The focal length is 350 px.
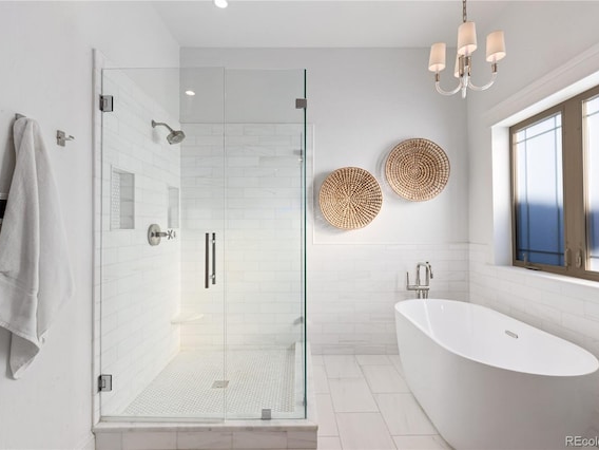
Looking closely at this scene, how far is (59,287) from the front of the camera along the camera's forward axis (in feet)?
4.87

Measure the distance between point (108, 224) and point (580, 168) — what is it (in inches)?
122

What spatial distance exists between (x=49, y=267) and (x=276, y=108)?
1567 mm

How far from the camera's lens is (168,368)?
2227mm

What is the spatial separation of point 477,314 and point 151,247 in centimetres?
259

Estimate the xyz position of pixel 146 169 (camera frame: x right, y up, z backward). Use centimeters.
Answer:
(-99, 36, -224)

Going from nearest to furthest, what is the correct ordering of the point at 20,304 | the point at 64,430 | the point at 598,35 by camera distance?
1. the point at 20,304
2. the point at 64,430
3. the point at 598,35

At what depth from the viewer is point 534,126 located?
2.91 m

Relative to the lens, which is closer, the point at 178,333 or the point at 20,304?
the point at 20,304

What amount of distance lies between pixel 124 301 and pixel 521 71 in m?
3.34

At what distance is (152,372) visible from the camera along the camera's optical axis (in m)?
2.24

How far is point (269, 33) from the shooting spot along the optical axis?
130 inches

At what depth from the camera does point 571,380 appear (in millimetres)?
1610

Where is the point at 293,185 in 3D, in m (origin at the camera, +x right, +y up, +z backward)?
(-0.04, 0.27, -2.34)

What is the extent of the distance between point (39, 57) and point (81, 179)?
60 cm

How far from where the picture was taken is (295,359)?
227 centimetres

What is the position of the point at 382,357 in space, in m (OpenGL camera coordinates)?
(0.82, -1.31, -3.45)

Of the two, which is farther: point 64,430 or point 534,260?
point 534,260

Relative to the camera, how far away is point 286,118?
7.62 ft

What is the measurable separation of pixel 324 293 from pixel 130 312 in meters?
1.88

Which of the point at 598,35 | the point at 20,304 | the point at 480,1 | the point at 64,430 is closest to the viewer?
the point at 20,304

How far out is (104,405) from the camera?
203 cm

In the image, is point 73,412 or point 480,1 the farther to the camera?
point 480,1
